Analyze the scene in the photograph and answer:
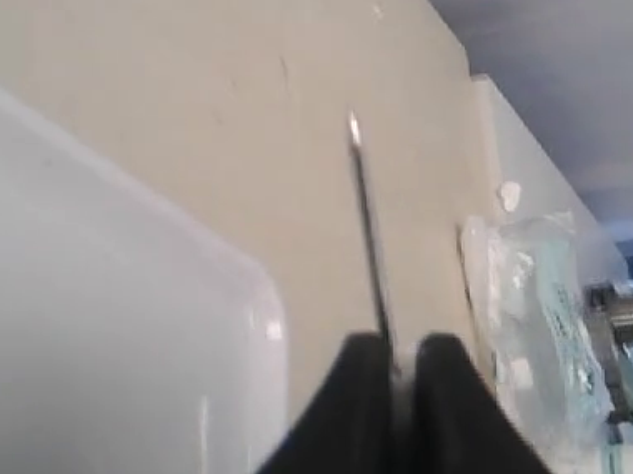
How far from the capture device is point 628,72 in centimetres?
110.4

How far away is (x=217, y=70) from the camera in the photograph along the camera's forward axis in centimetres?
36.8

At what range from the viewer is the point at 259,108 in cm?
39.8

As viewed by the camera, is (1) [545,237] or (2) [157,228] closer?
(2) [157,228]

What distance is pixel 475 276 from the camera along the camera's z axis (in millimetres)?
685

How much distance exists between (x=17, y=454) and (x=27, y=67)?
0.114m

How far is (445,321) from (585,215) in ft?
3.125

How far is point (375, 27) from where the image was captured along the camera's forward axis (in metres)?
0.592

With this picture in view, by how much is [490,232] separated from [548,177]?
446 mm

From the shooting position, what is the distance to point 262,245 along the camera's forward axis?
379 mm

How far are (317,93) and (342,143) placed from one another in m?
0.037

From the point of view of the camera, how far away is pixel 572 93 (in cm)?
116.8

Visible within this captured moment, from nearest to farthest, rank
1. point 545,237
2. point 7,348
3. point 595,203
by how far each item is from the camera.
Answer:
point 7,348, point 545,237, point 595,203

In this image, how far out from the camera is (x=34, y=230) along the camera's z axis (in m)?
0.249

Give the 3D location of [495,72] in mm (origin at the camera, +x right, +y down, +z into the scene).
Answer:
(247, -228, 1106)

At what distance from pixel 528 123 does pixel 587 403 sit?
0.595m

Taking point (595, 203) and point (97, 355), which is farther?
point (595, 203)

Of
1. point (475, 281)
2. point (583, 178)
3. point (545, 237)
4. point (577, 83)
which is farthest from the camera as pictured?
point (583, 178)

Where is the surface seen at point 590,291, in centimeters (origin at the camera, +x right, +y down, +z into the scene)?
(39.1, 7.9, 115.1)

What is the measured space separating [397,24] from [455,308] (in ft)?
0.760

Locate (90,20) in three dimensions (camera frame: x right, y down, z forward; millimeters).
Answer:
(-79, -76, 293)

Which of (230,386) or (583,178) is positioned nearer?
(230,386)

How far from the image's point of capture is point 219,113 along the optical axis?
14.28 inches
